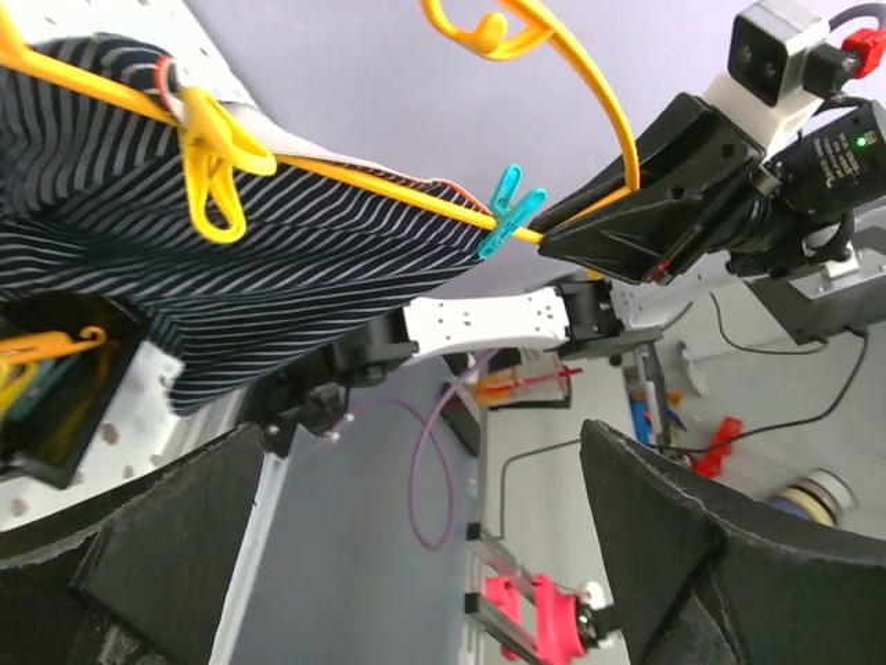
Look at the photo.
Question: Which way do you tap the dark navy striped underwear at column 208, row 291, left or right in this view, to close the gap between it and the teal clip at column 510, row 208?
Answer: right

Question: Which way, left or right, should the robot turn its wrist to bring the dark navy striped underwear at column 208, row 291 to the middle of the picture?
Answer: left

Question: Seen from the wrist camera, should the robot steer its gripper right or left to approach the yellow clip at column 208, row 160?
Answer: left

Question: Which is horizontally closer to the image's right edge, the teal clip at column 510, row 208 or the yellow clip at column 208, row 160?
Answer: the teal clip

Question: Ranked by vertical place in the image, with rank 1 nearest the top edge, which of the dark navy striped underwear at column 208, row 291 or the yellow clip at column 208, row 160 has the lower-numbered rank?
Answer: the yellow clip

